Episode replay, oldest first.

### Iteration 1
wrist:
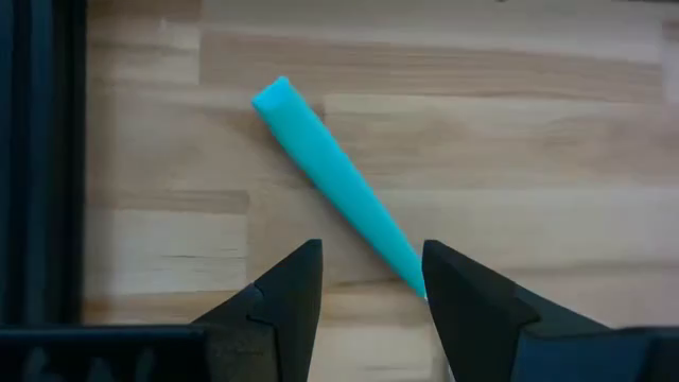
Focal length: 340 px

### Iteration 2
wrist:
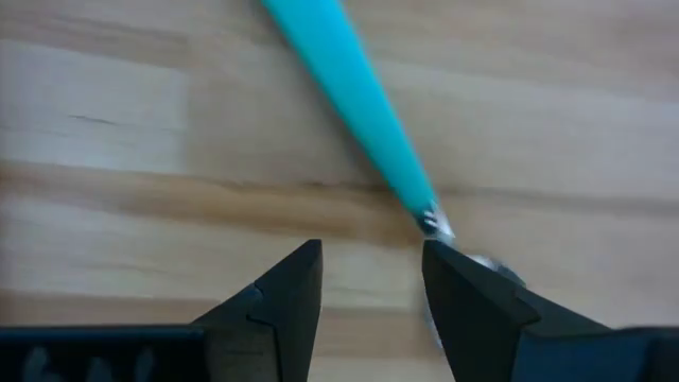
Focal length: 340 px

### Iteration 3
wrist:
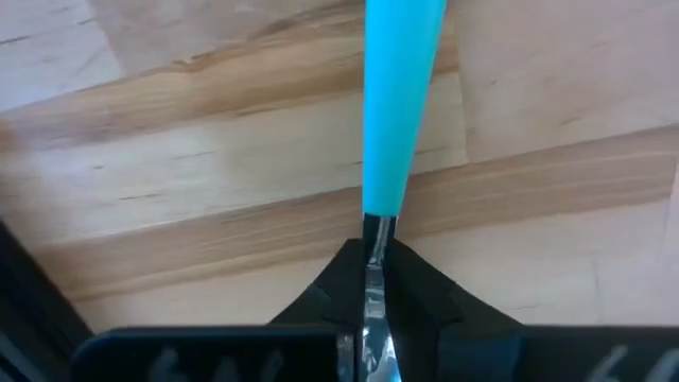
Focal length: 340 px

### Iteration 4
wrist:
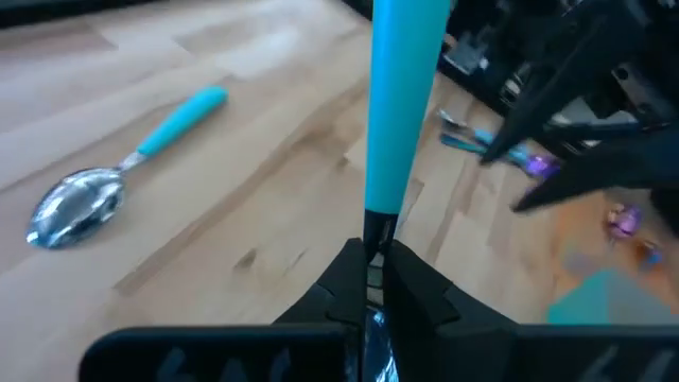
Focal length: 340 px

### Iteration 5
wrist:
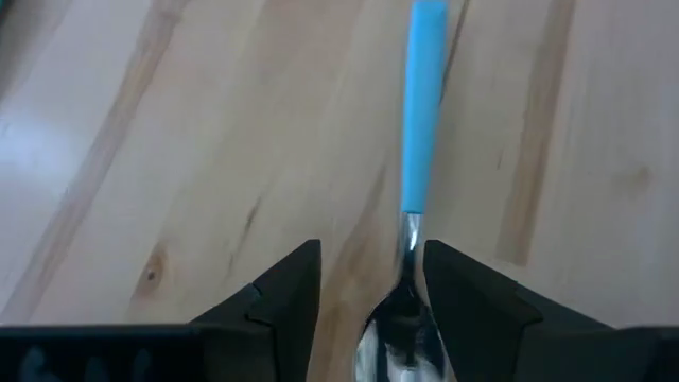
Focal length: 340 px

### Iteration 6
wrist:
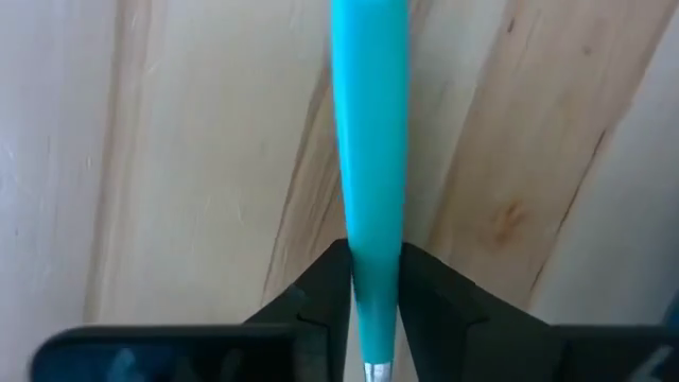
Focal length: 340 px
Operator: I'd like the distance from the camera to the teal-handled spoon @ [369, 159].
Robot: Approximately 8.0 cm.
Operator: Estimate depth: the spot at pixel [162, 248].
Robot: Roughly 10.0 cm.
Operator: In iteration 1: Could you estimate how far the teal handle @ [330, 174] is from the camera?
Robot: Roughly 14.6 cm from the viewpoint.
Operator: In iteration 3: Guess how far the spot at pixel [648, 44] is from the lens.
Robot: Approximately 6.7 cm.
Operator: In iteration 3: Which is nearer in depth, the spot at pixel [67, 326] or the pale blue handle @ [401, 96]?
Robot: The pale blue handle @ [401, 96], it seems.
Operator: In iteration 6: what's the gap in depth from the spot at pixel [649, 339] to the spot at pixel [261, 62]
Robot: 4.9 cm more distance.
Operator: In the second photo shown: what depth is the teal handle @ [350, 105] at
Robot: 10.4 cm or so.
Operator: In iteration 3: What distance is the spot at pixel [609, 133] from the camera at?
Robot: I'd say 7.6 cm.
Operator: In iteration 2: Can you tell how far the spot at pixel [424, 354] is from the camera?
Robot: Around 13.8 cm.
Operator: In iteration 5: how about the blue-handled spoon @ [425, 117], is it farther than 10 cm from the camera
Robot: Yes
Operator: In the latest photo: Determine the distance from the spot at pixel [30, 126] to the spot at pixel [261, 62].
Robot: Looks like 6.5 cm.
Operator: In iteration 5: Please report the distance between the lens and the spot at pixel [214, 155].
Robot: It's roughly 13.6 cm from the lens.
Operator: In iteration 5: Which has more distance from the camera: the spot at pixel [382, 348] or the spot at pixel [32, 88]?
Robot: Farther: the spot at pixel [32, 88]
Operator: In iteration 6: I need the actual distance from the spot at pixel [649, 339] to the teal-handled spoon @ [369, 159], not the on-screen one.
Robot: Close to 5.7 cm.
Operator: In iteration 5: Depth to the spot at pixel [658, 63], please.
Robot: Roughly 13.5 cm from the viewpoint.
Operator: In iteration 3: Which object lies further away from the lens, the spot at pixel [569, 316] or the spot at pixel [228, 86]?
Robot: I think the spot at pixel [569, 316].
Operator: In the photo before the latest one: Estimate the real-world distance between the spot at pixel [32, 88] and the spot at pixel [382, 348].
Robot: I'd say 18.1 cm.
